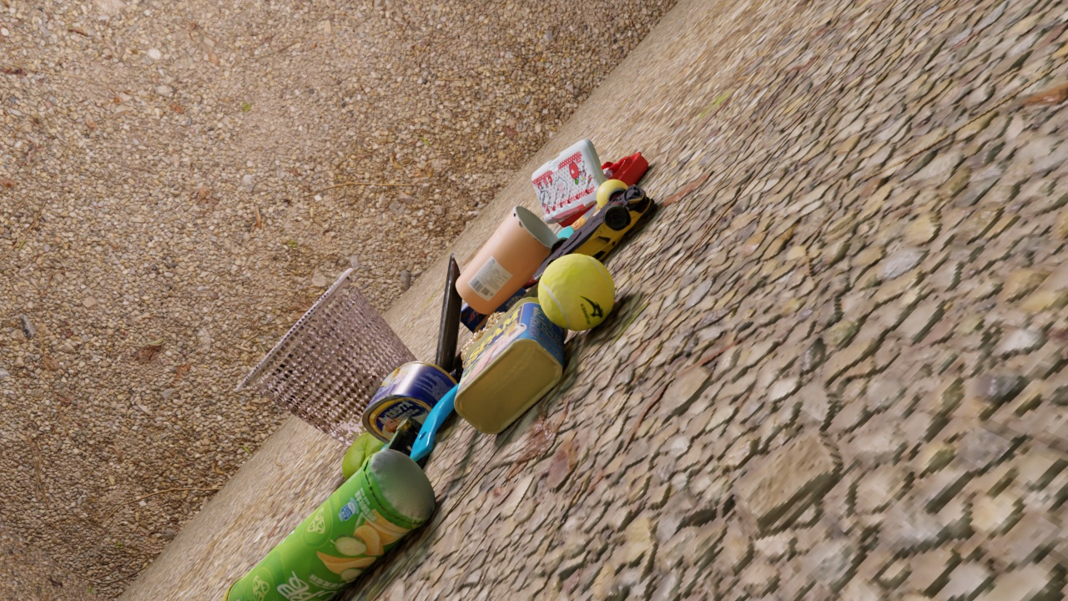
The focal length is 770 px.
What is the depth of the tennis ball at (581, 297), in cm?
64.8
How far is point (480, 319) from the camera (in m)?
1.009
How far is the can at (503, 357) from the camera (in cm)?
66.3
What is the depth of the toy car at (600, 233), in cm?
82.5
